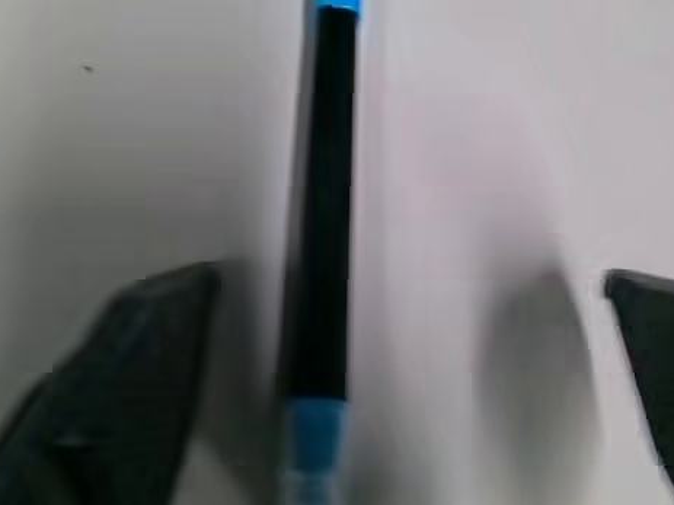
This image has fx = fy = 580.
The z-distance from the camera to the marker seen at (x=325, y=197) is 0.099 m.
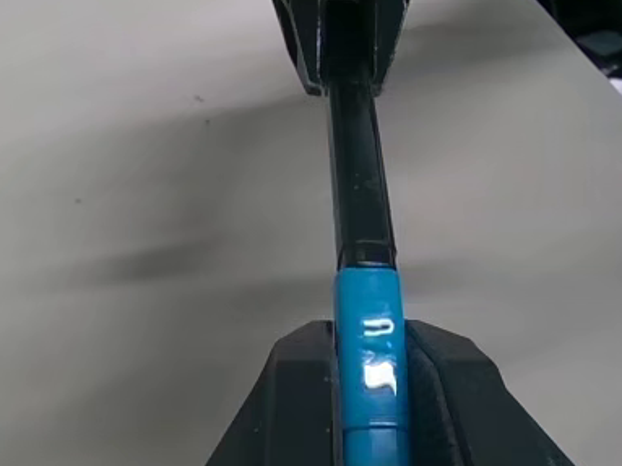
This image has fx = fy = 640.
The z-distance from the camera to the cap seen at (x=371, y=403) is 0.085 m.
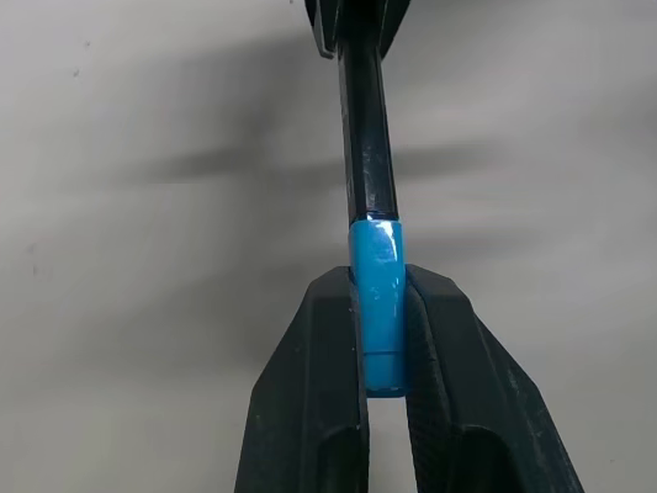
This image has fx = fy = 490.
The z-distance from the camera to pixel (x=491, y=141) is 0.174 m.
